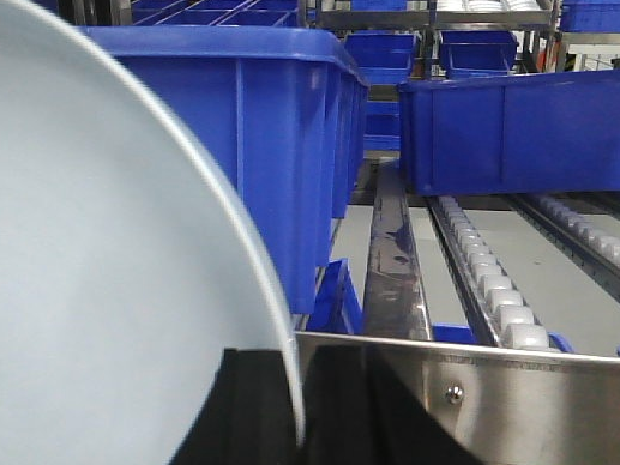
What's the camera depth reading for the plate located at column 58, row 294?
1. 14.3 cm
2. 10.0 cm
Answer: 1. 14.3 cm
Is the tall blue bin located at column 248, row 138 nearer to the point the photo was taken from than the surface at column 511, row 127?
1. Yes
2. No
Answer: 1. Yes
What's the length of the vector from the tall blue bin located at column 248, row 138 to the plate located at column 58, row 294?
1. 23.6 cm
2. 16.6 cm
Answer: 2. 16.6 cm
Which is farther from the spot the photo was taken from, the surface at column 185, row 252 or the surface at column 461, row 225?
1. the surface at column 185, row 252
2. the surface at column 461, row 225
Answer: 2. the surface at column 461, row 225
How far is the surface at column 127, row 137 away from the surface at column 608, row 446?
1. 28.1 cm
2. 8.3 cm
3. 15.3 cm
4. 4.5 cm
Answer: 1. 28.1 cm
